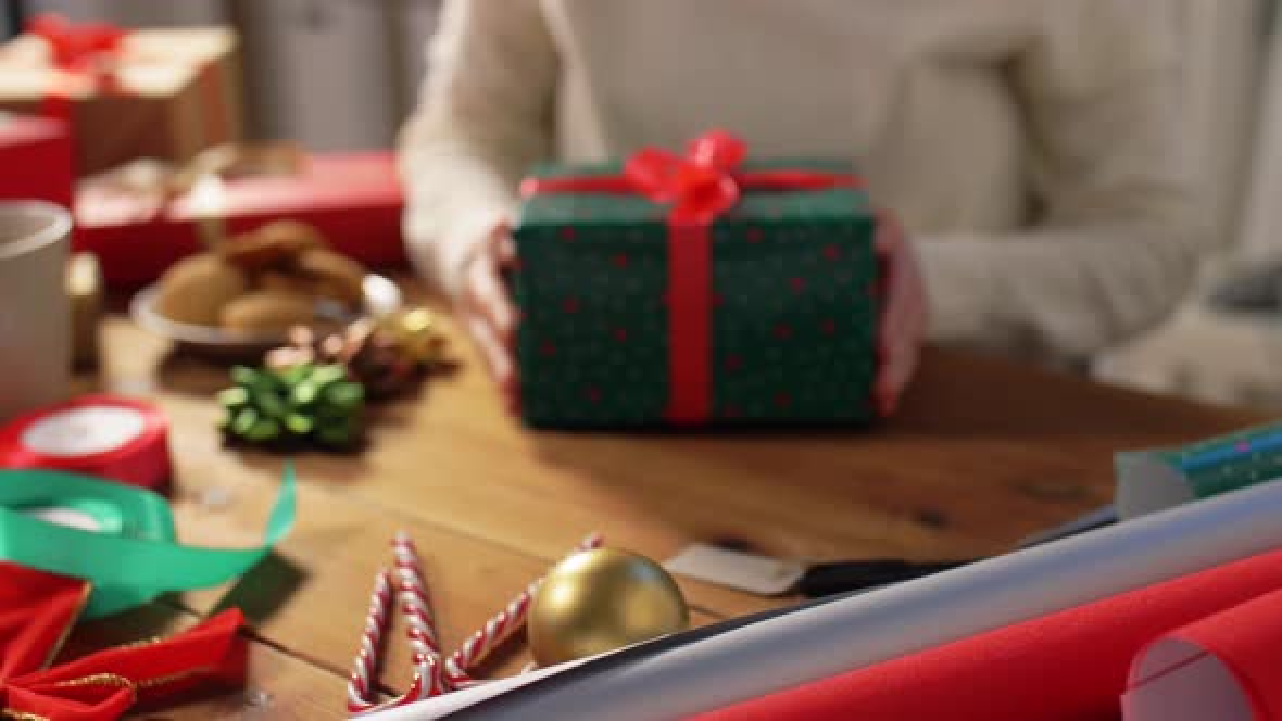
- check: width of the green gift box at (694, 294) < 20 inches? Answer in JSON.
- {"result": true}
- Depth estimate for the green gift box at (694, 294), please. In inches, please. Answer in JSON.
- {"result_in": 44}
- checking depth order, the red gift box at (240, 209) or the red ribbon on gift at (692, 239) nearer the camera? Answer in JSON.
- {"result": "red ribbon on gift"}
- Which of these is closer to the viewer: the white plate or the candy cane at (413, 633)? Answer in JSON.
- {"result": "candy cane"}
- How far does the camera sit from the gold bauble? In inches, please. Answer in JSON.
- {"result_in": 33}
